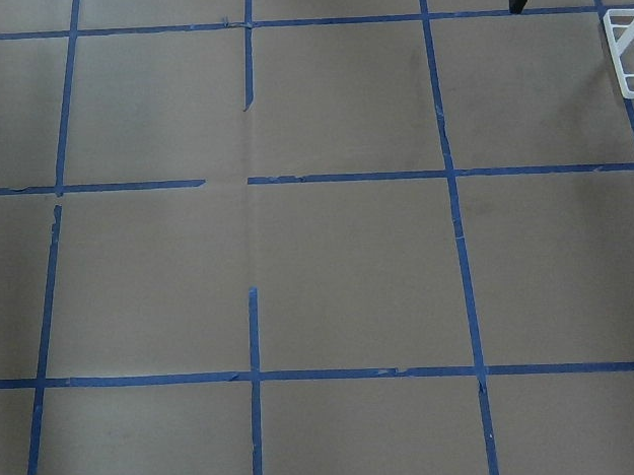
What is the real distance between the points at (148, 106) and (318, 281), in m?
0.32
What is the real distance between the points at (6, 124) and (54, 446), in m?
0.42
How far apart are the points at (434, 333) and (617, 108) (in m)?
0.39
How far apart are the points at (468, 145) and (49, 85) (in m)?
0.56
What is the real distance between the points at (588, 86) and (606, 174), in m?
0.12
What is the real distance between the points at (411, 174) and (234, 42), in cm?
30.3
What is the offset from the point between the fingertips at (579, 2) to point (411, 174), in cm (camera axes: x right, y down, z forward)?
-3.2, 11.5, 36.1
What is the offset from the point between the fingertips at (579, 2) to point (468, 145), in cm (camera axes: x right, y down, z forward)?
4.3, 7.8, 37.8
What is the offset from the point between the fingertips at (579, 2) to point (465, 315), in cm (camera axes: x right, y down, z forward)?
1.1, 27.6, 29.0
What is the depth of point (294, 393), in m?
0.77
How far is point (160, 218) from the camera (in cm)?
87.0
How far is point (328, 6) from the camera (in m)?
0.99
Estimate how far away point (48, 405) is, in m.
0.79
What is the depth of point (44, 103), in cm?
94.8
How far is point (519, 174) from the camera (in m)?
0.87
